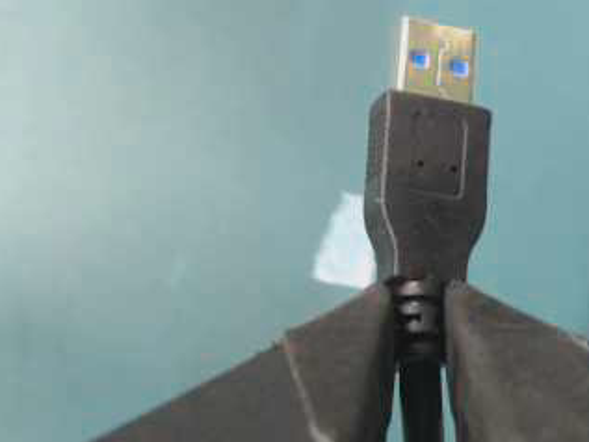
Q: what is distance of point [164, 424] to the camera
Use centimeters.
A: ~9.2 centimeters.
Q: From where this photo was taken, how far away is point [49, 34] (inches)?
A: ~9.5 inches.
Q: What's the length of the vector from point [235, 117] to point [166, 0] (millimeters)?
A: ~30 millimeters.
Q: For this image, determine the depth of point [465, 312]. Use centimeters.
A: ~13.5 centimeters.
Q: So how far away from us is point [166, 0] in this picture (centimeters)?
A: ~24.0 centimeters.
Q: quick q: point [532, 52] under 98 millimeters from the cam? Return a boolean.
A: False
